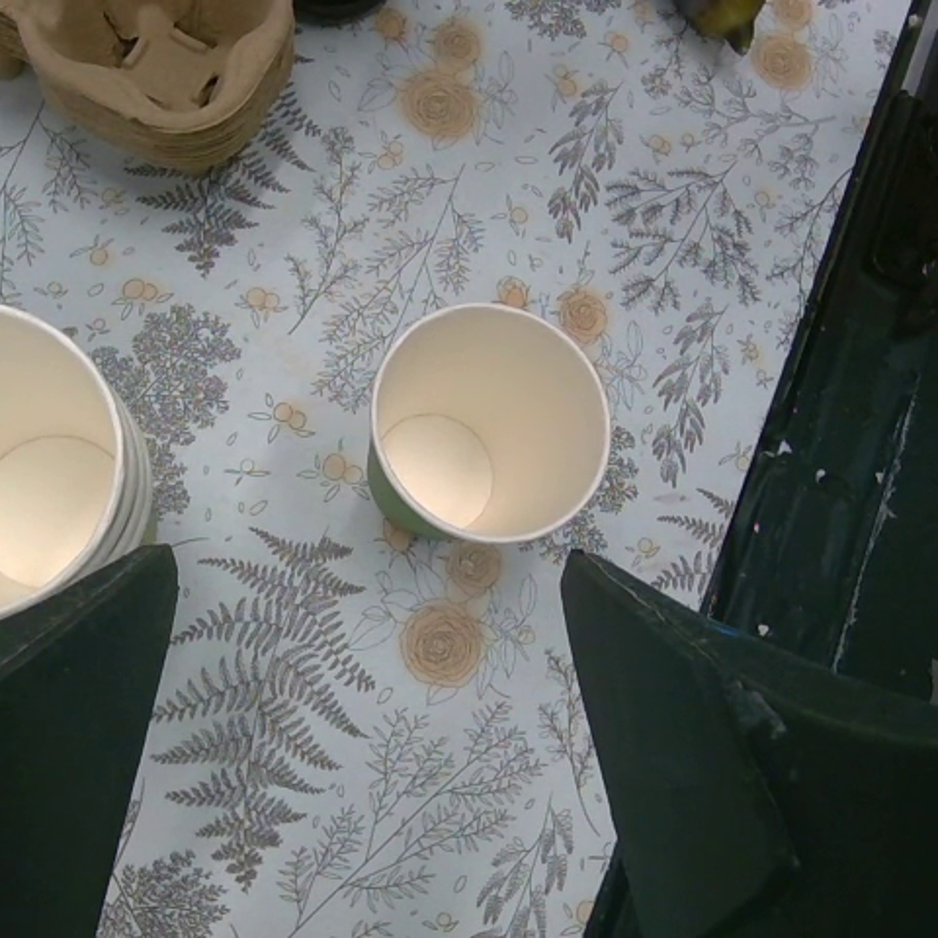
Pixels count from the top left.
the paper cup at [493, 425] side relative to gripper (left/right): right
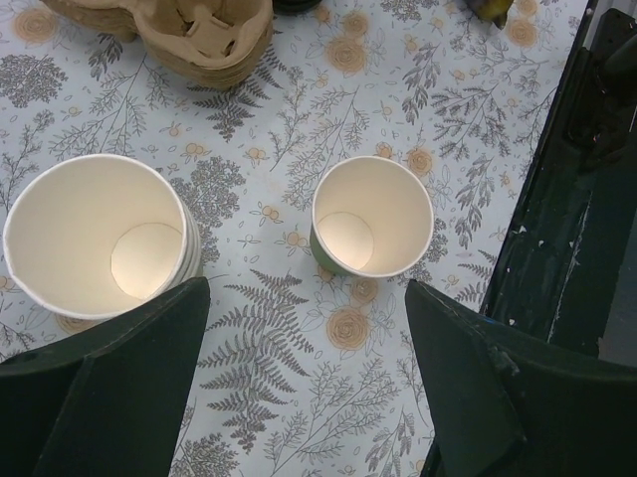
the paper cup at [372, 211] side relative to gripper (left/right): right
